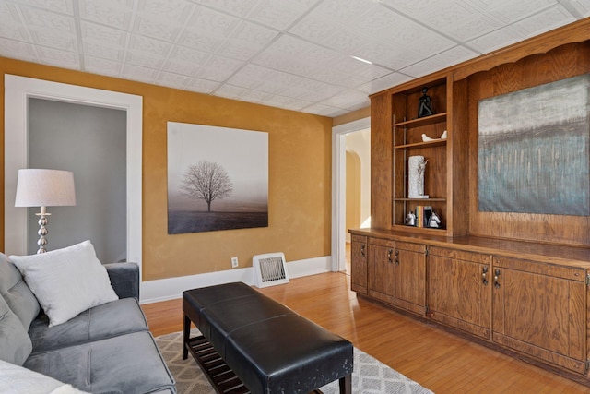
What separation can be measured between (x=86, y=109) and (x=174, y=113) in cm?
151

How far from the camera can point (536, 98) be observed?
2676 mm

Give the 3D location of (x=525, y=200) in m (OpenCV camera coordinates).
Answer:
(2.06, 0.03, 2.75)

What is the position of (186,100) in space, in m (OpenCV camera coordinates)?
(-1.34, -1.20, 3.83)

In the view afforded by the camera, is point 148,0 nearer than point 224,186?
Yes

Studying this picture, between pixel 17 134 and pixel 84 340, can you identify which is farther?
pixel 17 134

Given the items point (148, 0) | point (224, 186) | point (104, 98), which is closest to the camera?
point (148, 0)

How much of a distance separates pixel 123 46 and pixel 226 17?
1063 millimetres

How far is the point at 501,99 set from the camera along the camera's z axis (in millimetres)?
2941

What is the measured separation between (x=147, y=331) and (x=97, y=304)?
0.55 meters

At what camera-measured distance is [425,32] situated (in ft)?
7.94

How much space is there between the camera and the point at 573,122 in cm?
246

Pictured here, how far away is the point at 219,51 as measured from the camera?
8.96 ft

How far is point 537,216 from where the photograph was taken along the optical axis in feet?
8.80

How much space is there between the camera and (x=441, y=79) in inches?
128

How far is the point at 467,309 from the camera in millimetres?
2621

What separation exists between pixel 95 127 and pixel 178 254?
2.21 meters

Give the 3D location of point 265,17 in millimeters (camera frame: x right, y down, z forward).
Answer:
(-207, -1283, 2201)

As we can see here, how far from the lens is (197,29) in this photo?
235cm

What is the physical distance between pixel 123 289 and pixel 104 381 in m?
1.26

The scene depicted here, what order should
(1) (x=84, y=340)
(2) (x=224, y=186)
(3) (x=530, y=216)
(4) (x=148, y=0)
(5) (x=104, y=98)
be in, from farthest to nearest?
(2) (x=224, y=186)
(5) (x=104, y=98)
(3) (x=530, y=216)
(4) (x=148, y=0)
(1) (x=84, y=340)

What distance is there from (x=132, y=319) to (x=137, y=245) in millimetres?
1793
